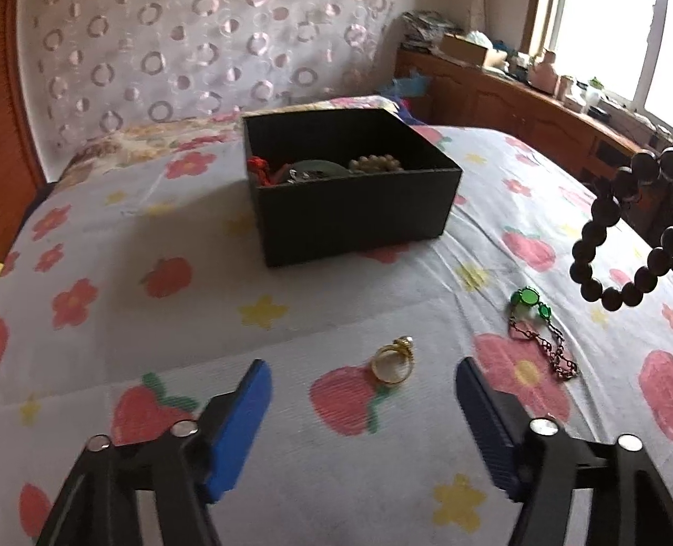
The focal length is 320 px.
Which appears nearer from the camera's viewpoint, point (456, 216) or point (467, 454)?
point (467, 454)

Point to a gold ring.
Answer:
(392, 360)

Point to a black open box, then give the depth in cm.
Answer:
[349, 186], 17.0 cm

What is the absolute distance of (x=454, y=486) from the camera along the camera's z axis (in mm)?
109

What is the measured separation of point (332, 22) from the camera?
157.7 cm

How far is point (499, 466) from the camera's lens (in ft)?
0.211

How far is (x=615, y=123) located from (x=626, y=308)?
5.128 feet

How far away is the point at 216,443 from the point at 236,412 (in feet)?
0.047

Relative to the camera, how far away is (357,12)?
1.558 meters

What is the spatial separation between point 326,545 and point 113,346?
15.0cm

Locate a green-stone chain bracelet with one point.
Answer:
[541,328]

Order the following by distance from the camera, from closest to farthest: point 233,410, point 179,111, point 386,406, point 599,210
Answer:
point 233,410 → point 599,210 → point 386,406 → point 179,111

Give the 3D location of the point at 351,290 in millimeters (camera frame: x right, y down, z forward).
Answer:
(9, 10, 187)

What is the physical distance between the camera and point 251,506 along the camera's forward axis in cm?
10.3

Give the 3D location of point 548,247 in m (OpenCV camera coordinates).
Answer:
(0.177, -0.023, 0.229)

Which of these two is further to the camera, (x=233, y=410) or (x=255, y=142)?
(x=255, y=142)

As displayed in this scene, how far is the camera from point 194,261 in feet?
0.656

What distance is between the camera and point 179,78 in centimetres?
150.3

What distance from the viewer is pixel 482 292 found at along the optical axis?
0.189 m

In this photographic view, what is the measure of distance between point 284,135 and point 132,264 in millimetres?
158

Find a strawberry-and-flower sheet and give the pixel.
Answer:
(207, 291)
